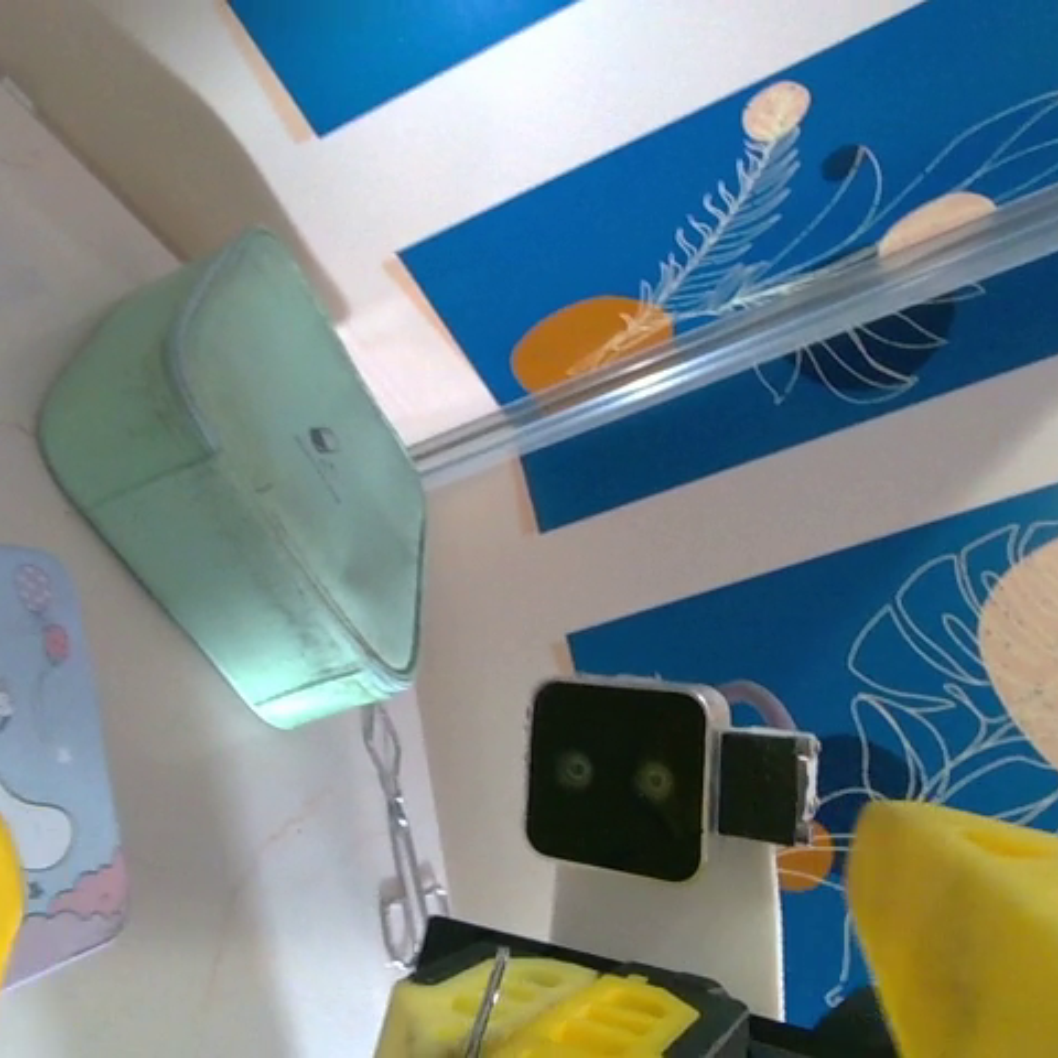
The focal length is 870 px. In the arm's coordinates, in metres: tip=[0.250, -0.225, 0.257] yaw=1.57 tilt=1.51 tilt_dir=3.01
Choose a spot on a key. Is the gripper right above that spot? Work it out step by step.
Key: pixel (488, 997)
Going straight down, the gripper lands: left of the image
Error right in the image ≈ 0.058 m
Error up in the image ≈ 0.013 m
Image right, in the arm's axes = (cos(yaw), sin(yaw)) = (cos(1.57), sin(1.57)) = (0.001, 1.000)
Image up, in the arm's axes = (-sin(yaw), cos(yaw)) = (-1.000, 0.001)
Move = error right × image right + error up × image up = 0.058 × (0.001, 1.000) + 0.013 × (-1.000, 0.001) = (-0.013, 0.058) m
New position = tip + move = (0.250, -0.225) + (-0.013, 0.058) = (0.237, -0.167) m
Distance to move = √((-0.013)² + 0.058²) = 0.059 m
Lined up (within 0.02 m)? 0.059 ≥ 0.02, so no
